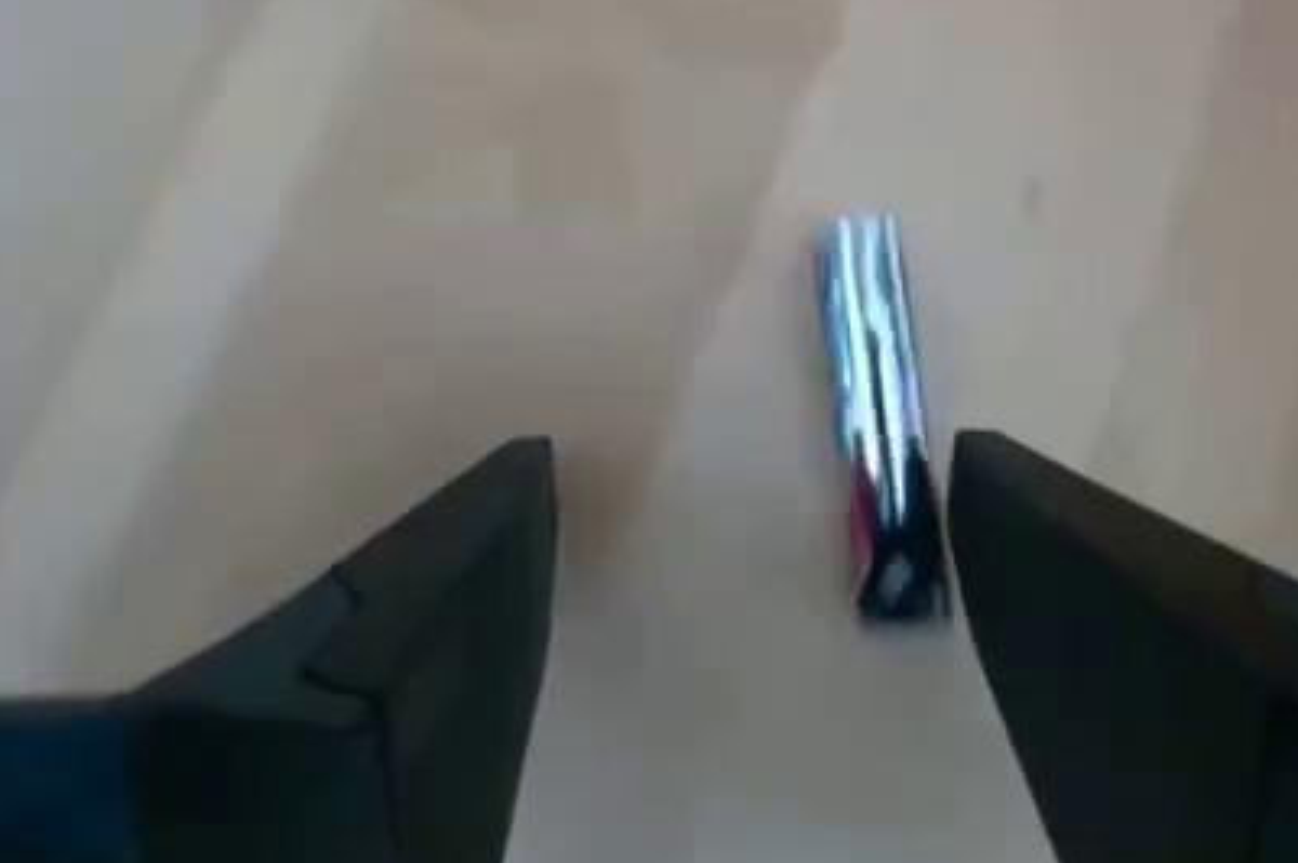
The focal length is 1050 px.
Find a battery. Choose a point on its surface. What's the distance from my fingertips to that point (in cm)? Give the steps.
Where the fingertips would meet: at (740, 493), depth ≈ 10.9 cm
Battery: at (874, 410), depth ≈ 11.9 cm
Forward = object depth − fingertip depth = 11.9 − 10.9 = 1.0 cm
Right of the fingertips ≈ 1.6 cm
Down from the fingertips ≈ -0.8 cm
Total distance = √(forward² + right² + down²) = √(1.0² + 1.6² + (-0.8)²) = 2.0 cm
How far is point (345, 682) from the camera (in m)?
0.060
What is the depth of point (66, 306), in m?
0.111
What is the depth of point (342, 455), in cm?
11.3
